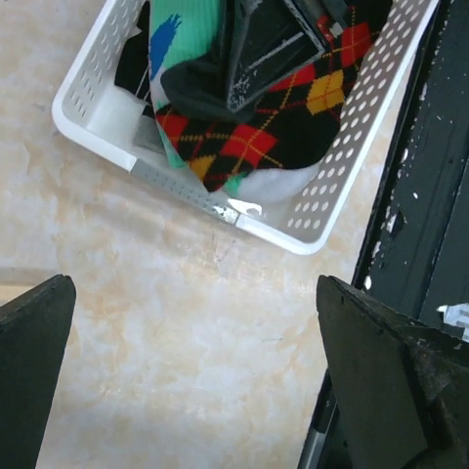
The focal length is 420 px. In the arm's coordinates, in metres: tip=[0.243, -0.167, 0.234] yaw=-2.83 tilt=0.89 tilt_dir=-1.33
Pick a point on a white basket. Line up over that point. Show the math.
White basket: pixel (97, 111)
Going straight down, the gripper lands at: (171, 261)
Gap right in the image ≈ -0.062 m
Gap up in the image ≈ 0.126 m
Image right, in the arm's axes = (cos(yaw), sin(yaw)) = (cos(-2.83), sin(-2.83)) = (-0.952, -0.307)
Image up, in the arm's axes = (-sin(yaw), cos(yaw)) = (0.307, -0.952)
Move = gap right × image right + gap up × image up = -0.062 × (-0.952, -0.307) + 0.126 × (0.307, -0.952) = (0.098, -0.101) m
Target = tip + move = (0.243, -0.167) + (0.098, -0.101) = (0.341, -0.268) m
Length of the move = √(0.098² + (-0.101)²) = 0.141 m
Lined up already (within 0.02 m)? 0.141 ≥ 0.02, so no
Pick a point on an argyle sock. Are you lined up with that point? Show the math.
Argyle sock: pixel (283, 141)
Going straight down, the gripper lands at: (171, 261)
Gap right in the image ≈ 0.087 m
Gap up in the image ≈ 0.096 m
Image right, in the arm's axes = (cos(yaw), sin(yaw)) = (cos(-2.83), sin(-2.83)) = (-0.952, -0.307)
Image up, in the arm's axes = (-sin(yaw), cos(yaw)) = (0.307, -0.952)
Move = gap right × image right + gap up × image up = 0.087 × (-0.952, -0.307) + 0.096 × (0.307, -0.952) = (-0.053, -0.118) m
Target = tip + move = (0.243, -0.167) + (-0.053, -0.118) = (0.190, -0.285) m
Length of the move = √((-0.053)² + (-0.118)²) = 0.129 m
Lined up (within 0.02 m)? 0.129 ≥ 0.02, so no
